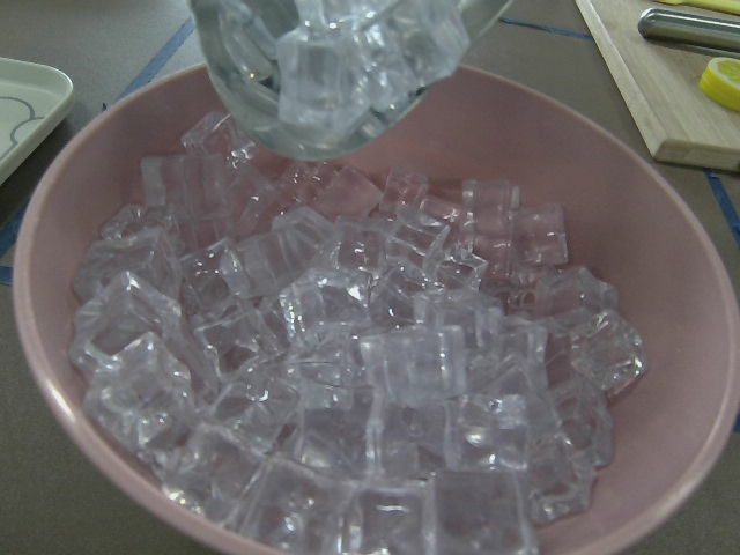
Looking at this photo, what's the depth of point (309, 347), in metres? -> 0.168 m
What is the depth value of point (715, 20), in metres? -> 0.469 m
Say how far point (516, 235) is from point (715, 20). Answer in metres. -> 0.403 m
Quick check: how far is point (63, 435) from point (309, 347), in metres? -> 0.105 m
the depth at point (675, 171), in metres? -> 0.372 m
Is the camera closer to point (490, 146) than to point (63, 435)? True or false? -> false
